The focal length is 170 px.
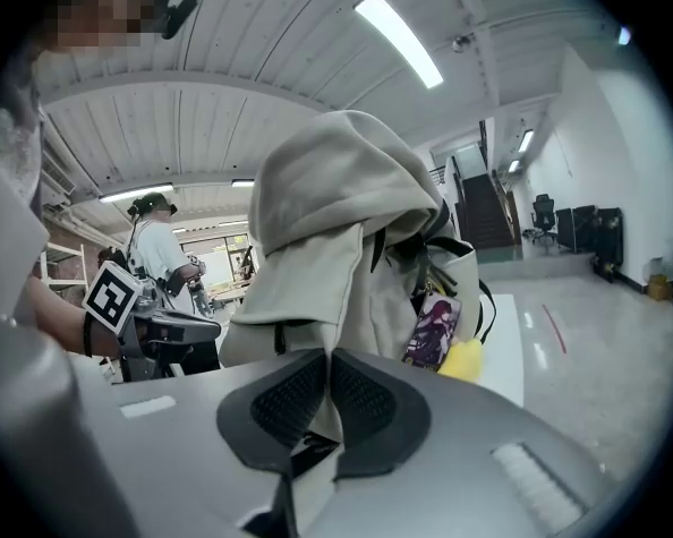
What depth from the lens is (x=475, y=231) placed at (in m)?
3.454

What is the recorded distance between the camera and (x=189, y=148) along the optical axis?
162.0 centimetres

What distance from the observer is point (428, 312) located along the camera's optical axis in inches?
6.87

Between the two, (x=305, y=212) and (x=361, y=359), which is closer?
(x=361, y=359)

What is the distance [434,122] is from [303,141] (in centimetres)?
358.7

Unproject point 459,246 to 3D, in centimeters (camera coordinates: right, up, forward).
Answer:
(16.1, 2.9, 19.5)

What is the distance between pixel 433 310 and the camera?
0.174 m

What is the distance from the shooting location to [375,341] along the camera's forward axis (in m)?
0.169

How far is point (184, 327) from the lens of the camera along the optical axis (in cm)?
17.2

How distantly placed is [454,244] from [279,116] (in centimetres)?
261.8

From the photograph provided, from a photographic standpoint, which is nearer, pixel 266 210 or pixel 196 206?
pixel 266 210

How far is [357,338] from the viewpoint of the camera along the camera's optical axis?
16.4 cm

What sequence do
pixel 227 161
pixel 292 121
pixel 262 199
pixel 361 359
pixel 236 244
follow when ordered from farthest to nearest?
pixel 236 244 > pixel 227 161 > pixel 292 121 > pixel 262 199 > pixel 361 359

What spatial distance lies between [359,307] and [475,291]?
0.154m

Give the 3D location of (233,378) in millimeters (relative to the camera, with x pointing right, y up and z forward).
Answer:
(-46, -50, 62)

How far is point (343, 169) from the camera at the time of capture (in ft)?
0.437

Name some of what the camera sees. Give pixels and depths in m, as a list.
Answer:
- picture charm (431, 327): 0.170 m
- yellow trinket (467, 359): 0.152 m

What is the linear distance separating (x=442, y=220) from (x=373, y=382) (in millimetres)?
210
